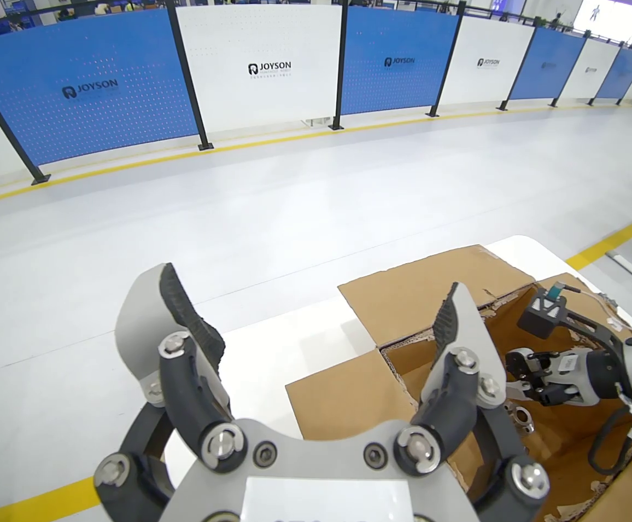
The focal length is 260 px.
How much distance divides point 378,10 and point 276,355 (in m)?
3.11

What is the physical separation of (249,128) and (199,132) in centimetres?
48.0

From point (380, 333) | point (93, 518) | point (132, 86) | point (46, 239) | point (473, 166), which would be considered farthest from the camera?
point (473, 166)

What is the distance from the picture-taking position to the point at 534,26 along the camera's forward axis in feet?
10.05

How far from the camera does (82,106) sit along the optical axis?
6.250ft

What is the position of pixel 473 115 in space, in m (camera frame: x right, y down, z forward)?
(2.128, -1.970, 3.487)

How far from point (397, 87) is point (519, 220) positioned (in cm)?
198.7

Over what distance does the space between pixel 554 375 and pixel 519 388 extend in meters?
0.06

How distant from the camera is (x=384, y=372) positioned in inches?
11.48

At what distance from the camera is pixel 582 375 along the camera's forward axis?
0.903ft

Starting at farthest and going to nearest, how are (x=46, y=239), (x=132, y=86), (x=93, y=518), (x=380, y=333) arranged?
(x=132, y=86) > (x=46, y=239) > (x=93, y=518) > (x=380, y=333)

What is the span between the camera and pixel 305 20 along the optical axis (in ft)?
7.08

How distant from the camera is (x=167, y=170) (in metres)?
2.19

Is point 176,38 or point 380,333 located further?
point 176,38

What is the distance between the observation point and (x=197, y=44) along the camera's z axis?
6.488ft

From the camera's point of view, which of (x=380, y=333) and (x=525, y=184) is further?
(x=525, y=184)

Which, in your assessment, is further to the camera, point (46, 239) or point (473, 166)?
point (473, 166)

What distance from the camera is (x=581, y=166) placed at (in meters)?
2.65

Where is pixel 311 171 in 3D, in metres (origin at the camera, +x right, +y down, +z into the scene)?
(-0.039, -0.759, 2.246)

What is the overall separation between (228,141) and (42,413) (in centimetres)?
243.4

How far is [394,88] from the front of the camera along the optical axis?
2.88 meters

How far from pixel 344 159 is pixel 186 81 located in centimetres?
145.0

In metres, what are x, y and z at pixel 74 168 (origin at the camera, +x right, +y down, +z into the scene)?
(-2.128, -0.820, 2.204)
